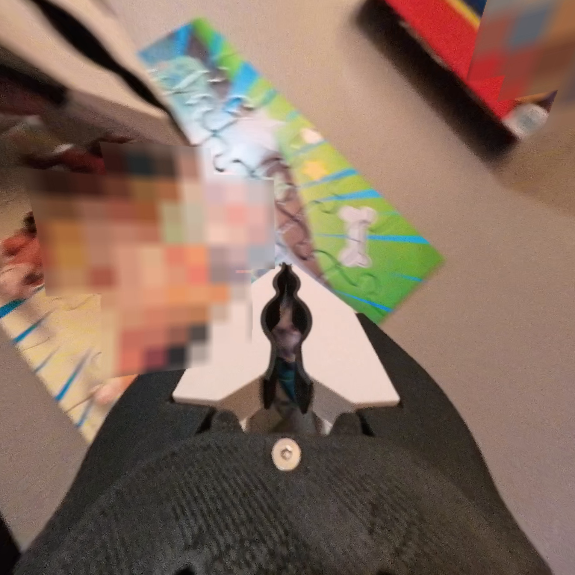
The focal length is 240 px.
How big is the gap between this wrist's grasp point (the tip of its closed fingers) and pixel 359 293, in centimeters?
5.1

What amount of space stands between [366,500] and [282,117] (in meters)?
0.213

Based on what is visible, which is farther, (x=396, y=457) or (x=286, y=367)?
(x=286, y=367)

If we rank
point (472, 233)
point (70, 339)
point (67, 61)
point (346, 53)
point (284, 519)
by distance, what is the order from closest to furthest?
point (284, 519), point (67, 61), point (70, 339), point (472, 233), point (346, 53)

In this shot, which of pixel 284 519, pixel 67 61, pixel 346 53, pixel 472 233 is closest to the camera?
pixel 284 519

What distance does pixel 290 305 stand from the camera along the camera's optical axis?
153mm

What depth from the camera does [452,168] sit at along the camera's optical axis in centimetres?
17.7

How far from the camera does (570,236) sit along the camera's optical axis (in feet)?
0.563

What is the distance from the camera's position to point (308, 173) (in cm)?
17.1

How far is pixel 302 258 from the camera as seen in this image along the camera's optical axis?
0.524ft

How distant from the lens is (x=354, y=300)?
0.513ft

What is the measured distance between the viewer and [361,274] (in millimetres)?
160

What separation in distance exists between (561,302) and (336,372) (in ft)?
0.635

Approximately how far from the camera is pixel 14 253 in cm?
15.1

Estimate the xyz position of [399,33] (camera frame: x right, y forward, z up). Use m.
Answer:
(0.091, 0.198, 0.208)

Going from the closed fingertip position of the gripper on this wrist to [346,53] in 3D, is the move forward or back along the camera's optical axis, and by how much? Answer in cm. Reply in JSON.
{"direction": "forward", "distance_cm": 3.9}

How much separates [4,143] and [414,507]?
28.1cm

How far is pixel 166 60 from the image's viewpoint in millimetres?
182

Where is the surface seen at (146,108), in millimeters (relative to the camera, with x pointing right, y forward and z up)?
(-78, 132, 98)

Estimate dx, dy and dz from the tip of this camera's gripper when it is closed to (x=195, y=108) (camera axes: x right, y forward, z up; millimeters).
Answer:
(-67, 23, 116)

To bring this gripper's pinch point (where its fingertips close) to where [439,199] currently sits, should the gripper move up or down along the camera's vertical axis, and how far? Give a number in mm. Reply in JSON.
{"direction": "up", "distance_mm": 48}

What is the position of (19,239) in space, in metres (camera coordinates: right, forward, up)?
(-0.169, 0.152, 0.030)

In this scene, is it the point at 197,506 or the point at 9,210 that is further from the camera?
the point at 9,210

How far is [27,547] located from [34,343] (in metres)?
0.104

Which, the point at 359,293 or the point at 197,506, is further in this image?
the point at 359,293

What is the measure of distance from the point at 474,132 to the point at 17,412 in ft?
1.155

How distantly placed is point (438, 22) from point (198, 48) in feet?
0.561
